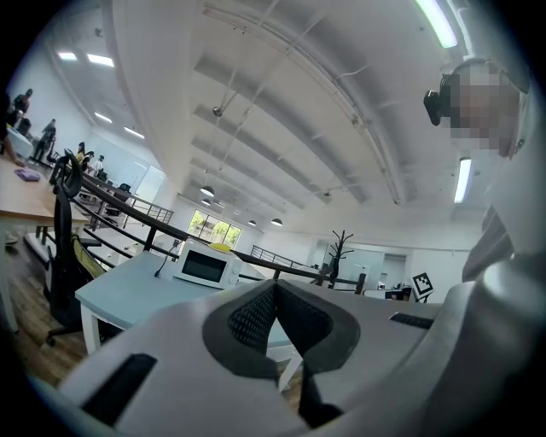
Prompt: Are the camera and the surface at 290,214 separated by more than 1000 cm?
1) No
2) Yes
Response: 1

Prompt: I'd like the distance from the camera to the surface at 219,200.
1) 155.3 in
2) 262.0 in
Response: 2

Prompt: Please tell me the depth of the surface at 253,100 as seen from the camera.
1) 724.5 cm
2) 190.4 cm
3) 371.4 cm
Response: 2

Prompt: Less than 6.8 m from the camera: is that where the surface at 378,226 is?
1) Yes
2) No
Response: 1

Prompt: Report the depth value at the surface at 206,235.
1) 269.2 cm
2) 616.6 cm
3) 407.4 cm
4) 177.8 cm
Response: 2

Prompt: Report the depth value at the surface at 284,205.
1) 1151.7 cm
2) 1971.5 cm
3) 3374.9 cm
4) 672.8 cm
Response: 4

